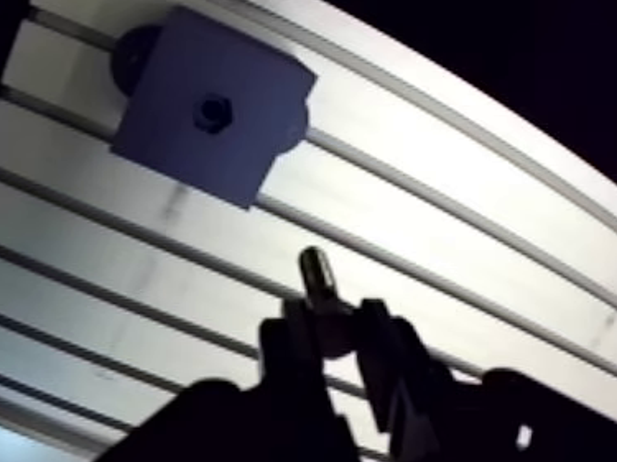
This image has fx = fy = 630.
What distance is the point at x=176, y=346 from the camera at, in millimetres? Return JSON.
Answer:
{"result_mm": 414}
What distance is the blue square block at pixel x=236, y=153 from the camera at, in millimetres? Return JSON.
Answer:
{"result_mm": 298}
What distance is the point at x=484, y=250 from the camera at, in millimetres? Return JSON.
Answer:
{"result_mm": 421}
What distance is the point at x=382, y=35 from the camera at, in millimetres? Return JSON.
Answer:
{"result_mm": 357}
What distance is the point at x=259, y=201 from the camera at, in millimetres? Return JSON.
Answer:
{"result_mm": 390}
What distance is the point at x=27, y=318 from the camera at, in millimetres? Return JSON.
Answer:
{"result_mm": 389}
